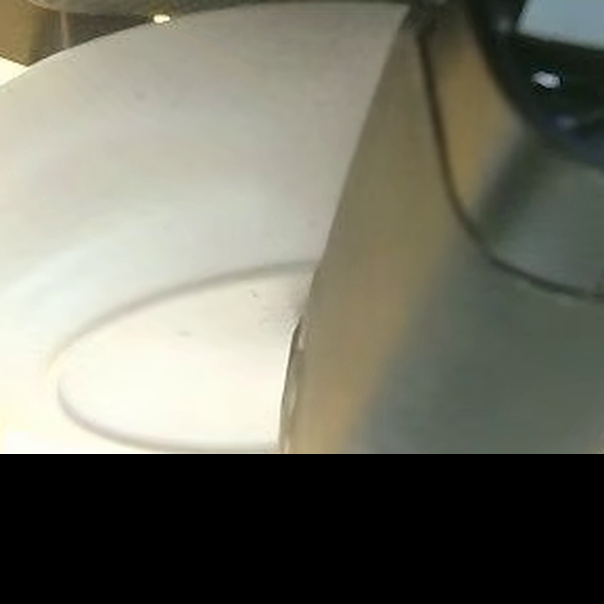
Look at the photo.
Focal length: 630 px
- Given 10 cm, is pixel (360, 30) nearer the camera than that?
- Yes.
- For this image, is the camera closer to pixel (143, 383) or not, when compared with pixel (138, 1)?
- No.
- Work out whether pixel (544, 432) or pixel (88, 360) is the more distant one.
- Pixel (88, 360).
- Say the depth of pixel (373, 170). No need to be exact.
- About 7 cm.
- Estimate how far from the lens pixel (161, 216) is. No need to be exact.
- About 9 cm.
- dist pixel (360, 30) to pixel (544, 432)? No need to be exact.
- About 5 cm.
